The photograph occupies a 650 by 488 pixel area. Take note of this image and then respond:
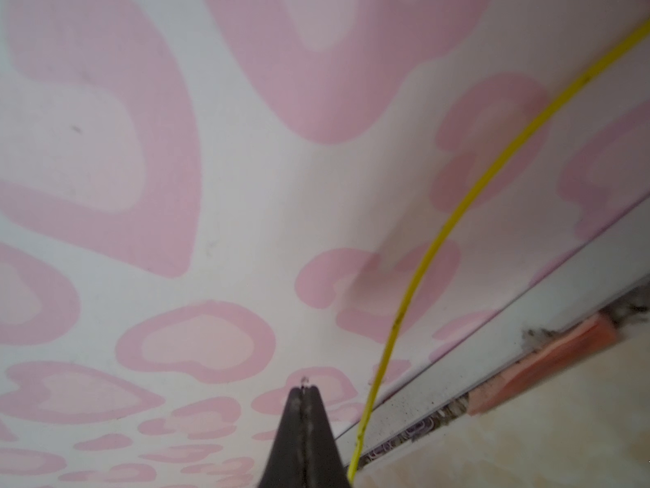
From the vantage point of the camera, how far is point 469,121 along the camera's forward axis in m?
0.08

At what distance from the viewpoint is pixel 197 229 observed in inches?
3.20

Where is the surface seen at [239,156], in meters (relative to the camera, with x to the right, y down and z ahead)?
(-0.022, -0.021, 0.069)

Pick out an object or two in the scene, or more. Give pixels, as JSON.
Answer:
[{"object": "wire", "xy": [422, 271]}]

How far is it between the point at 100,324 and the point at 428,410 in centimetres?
18.4

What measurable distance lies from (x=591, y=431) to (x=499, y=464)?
0.136 ft

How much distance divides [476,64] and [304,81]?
0.04 m

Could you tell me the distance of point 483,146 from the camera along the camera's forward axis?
3.33 inches

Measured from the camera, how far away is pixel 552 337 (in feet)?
0.43

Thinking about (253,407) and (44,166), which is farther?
(253,407)

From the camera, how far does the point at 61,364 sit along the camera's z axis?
0.363 ft

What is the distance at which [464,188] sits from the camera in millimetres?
94

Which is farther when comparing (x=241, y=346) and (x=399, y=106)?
(x=241, y=346)

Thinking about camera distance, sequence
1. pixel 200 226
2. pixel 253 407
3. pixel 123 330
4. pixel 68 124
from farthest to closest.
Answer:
pixel 253 407 → pixel 123 330 → pixel 200 226 → pixel 68 124

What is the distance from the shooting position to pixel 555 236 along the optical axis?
0.12m

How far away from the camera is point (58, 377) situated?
0.12 metres

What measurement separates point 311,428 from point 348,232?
56mm

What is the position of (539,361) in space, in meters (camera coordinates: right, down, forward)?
(0.093, 0.048, 0.128)
